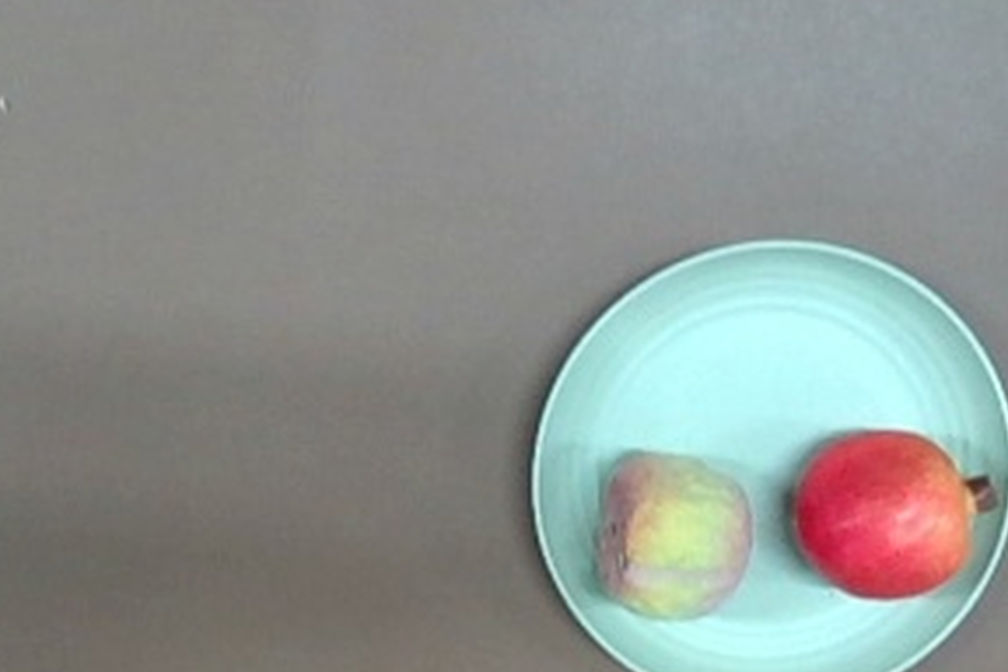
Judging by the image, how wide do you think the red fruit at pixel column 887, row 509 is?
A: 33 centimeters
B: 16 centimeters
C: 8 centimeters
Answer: C
